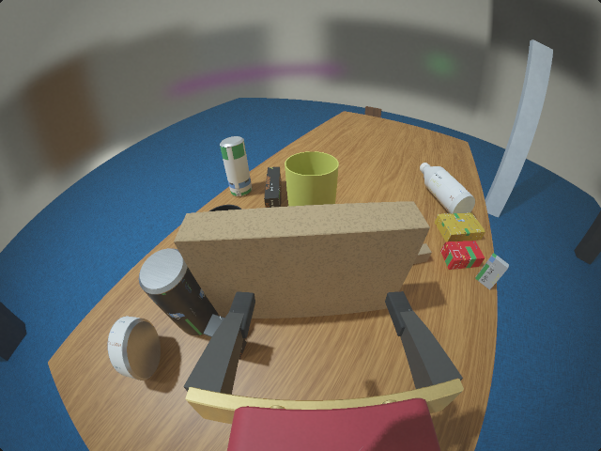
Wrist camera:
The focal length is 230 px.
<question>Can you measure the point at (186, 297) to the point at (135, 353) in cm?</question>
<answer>10.7</answer>
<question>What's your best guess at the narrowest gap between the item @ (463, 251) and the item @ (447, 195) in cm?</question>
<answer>8.4</answer>
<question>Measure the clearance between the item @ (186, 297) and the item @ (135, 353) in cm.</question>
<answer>2.9</answer>
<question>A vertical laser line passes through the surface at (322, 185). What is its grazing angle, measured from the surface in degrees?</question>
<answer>0</answer>
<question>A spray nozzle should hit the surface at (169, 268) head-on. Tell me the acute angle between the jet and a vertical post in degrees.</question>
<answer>0</answer>
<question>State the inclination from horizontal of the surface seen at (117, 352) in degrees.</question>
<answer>30</answer>
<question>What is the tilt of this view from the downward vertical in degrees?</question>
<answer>48</answer>
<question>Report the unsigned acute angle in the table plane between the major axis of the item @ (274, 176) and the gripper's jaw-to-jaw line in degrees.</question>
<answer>86</answer>
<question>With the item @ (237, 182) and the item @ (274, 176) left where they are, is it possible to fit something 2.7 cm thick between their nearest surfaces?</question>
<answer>Yep.</answer>
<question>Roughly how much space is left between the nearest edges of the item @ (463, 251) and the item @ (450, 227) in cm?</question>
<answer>1.9</answer>
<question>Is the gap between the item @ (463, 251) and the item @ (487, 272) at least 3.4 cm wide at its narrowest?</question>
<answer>Nope.</answer>
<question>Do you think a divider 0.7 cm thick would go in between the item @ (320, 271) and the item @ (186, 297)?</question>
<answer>Nope.</answer>
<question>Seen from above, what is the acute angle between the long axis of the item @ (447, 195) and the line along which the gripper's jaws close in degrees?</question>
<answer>81</answer>
